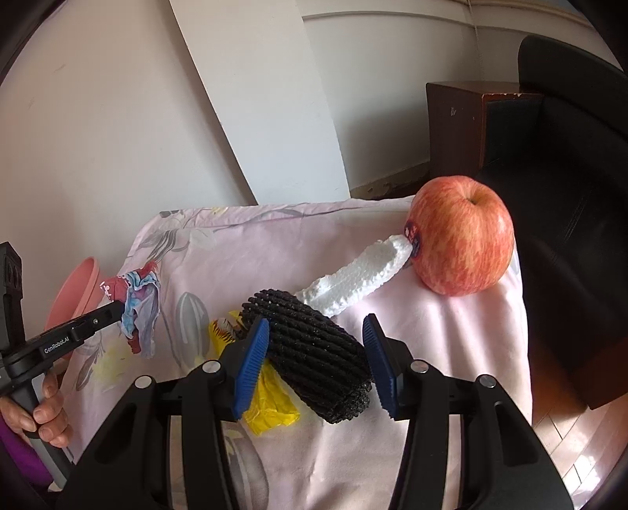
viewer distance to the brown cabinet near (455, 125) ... 45.5 cm
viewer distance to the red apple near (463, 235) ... 11.7 cm
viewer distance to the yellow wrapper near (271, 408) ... 12.0 cm
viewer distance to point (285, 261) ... 22.8 cm
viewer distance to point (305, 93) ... 49.8 cm
